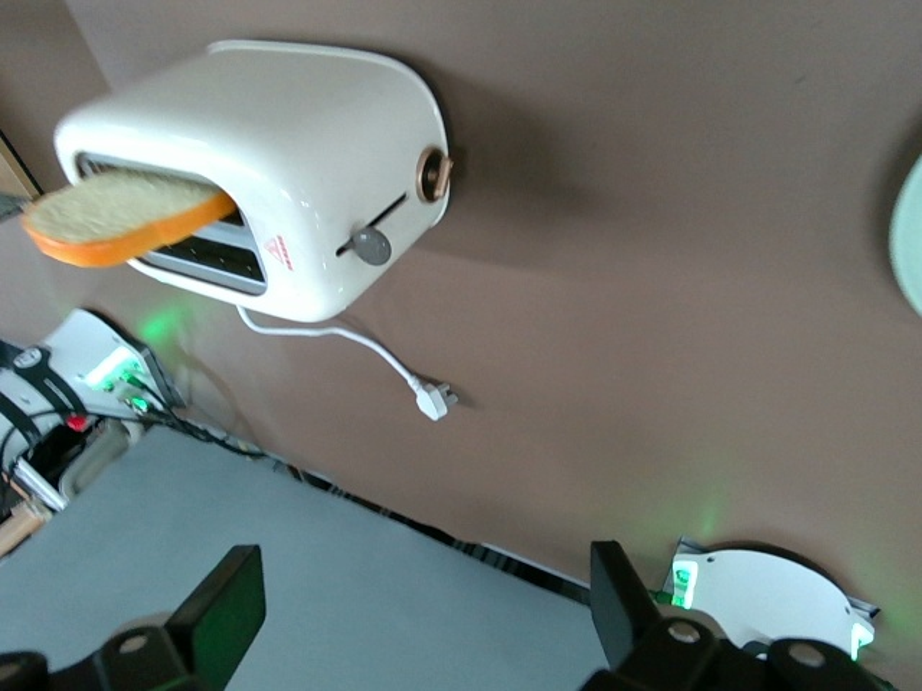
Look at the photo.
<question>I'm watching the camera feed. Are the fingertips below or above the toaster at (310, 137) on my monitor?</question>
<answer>In the image, the fingertips are below the toaster at (310, 137).</answer>
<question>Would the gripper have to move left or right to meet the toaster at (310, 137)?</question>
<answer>The answer is left.</answer>
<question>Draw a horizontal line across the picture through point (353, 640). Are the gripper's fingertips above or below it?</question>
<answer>The gripper's fingertips appear above point (353, 640) in the picture.</answer>
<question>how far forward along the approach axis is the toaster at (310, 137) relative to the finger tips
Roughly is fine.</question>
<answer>That'd be 18 cm.</answer>
